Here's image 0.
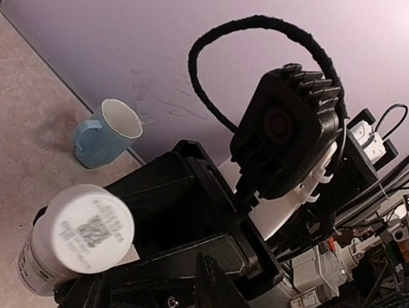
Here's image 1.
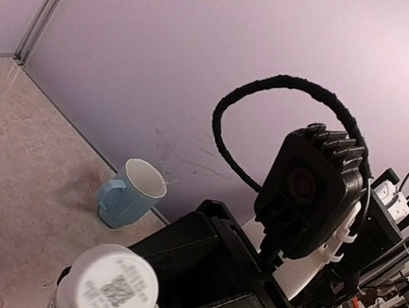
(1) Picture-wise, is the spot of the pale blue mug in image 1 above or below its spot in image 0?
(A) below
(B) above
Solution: A
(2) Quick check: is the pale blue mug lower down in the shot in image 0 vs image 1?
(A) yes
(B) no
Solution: B
